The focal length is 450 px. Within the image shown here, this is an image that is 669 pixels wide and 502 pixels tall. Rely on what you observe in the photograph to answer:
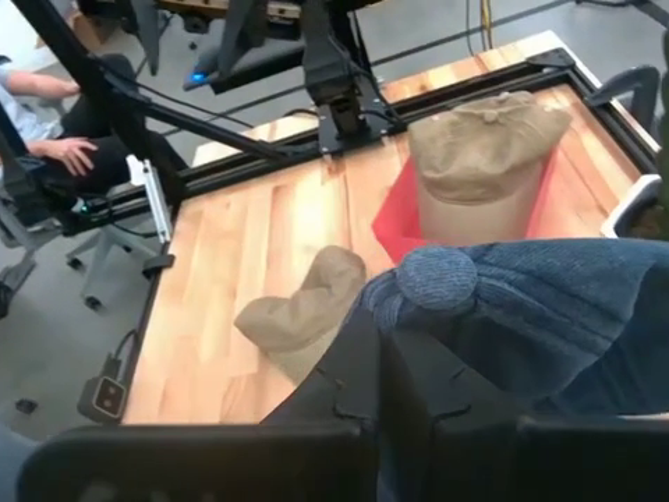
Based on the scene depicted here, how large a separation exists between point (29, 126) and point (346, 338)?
7.412 feet

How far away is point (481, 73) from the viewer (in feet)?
2.795

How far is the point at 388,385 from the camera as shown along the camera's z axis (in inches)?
3.37

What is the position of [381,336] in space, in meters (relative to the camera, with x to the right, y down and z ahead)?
(0.009, 0.017, 0.090)

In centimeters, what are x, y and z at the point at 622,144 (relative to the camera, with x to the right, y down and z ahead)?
(39.6, -14.7, 61.7)

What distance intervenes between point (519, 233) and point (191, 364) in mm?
460

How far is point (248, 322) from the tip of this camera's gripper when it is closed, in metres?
0.462

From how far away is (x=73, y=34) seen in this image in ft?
2.203

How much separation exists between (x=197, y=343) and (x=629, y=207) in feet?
1.776

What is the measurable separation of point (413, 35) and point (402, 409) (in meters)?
3.237

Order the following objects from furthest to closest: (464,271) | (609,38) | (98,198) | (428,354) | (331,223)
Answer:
(609,38) > (98,198) > (331,223) > (464,271) > (428,354)

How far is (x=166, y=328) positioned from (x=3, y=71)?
2.055m

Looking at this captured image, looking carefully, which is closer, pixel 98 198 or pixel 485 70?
pixel 485 70

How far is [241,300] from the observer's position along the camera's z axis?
26.18 inches

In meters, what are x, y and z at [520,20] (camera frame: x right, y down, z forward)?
(1.127, -1.396, 2.723)

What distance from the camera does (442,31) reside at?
9.369 feet

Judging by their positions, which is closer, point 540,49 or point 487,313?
point 487,313

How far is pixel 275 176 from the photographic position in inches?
33.60

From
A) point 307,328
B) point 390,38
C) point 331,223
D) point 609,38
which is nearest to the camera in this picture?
point 307,328

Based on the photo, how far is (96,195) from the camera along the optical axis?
3.228 ft

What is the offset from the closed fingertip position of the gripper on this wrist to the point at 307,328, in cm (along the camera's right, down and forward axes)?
(-4.2, 7.0, 41.3)

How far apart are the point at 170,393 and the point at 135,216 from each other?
47.9cm

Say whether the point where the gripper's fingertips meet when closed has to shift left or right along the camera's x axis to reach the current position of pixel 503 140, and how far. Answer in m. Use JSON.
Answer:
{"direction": "right", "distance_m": 0.196}

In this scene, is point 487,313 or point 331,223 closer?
point 487,313

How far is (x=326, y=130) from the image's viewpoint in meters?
0.845

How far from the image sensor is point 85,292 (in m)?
2.221

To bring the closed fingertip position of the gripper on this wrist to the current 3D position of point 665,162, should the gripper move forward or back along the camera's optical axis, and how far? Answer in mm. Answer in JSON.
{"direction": "forward", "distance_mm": 214}
